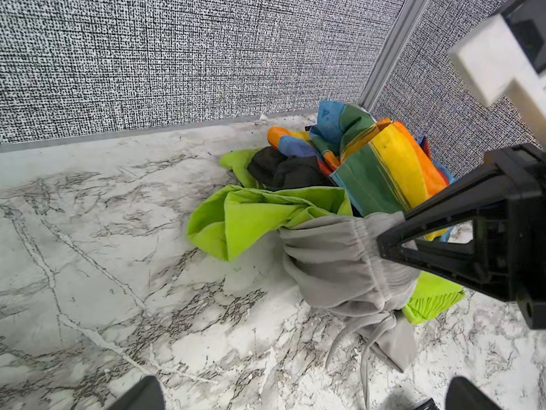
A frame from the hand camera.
The spot at pixel (428,217) is how far from the camera?
Answer:
16.7 cm
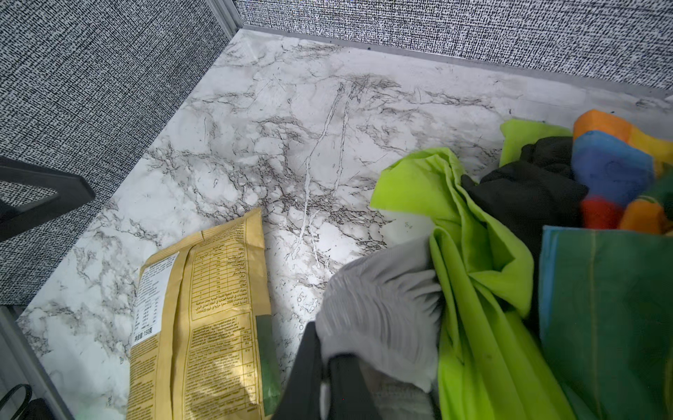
The spot at pixel (315,106) is how far from the camera?
Answer:
42.5 cm
